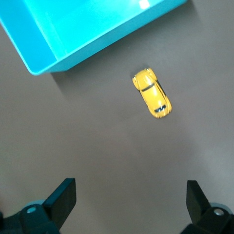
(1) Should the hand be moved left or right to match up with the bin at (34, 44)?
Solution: left
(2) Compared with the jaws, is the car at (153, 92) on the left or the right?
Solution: right
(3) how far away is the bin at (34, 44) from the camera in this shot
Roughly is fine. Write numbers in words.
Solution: thirty-six centimetres
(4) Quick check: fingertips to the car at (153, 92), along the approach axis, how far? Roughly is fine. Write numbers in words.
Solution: twenty-three centimetres
